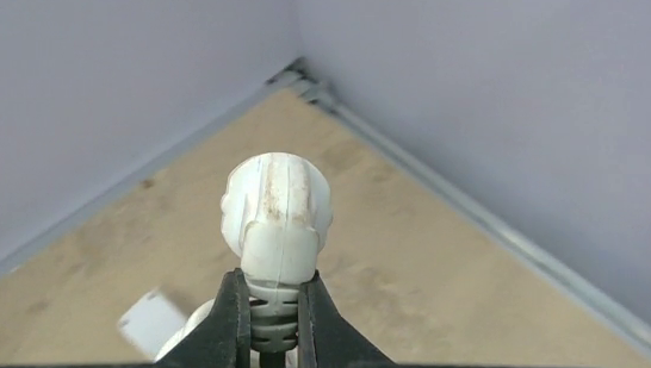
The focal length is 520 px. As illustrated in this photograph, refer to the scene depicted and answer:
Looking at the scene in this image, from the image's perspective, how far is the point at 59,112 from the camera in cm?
54.4

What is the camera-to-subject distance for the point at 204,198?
0.596 meters

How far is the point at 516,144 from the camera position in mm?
510

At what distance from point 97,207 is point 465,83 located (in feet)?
1.437

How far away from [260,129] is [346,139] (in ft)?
0.365

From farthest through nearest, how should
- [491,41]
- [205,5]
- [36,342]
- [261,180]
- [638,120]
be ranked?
[205,5], [36,342], [491,41], [638,120], [261,180]

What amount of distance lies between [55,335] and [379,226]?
354 millimetres

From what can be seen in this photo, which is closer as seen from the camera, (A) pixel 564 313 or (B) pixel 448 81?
(A) pixel 564 313

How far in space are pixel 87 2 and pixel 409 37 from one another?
0.326m

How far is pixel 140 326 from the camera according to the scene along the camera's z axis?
470mm

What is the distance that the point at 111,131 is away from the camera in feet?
1.980

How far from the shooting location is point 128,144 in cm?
63.0

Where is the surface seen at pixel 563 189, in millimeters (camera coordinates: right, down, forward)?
(217, 6, 494)

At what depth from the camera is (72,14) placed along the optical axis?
49.8cm

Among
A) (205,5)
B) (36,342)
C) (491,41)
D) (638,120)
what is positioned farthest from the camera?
(205,5)

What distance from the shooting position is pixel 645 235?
1.478ft

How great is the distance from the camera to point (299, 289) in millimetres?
130

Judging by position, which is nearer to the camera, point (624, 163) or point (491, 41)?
point (624, 163)

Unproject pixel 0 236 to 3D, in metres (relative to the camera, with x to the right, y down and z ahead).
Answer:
(-0.383, 0.062, 0.576)

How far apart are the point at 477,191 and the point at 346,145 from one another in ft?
0.516

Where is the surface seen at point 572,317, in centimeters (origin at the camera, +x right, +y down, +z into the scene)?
(21.9, 11.9, 47.4)

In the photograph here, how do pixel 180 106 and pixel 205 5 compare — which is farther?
pixel 180 106

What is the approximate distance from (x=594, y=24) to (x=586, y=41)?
0.047 ft
